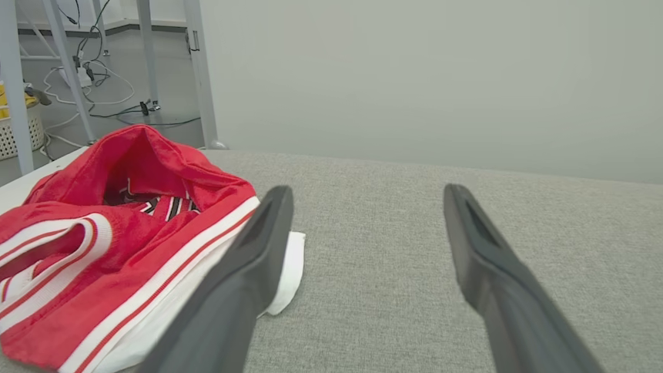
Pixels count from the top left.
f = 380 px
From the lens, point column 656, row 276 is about 28.8 centimetres away.
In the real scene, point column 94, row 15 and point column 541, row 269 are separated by 300.5 centimetres, point to point.
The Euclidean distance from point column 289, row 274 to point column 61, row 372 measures 14.2 centimetres.
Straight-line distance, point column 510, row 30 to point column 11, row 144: 143.5 centimetres.
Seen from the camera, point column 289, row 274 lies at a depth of 27.7 centimetres.
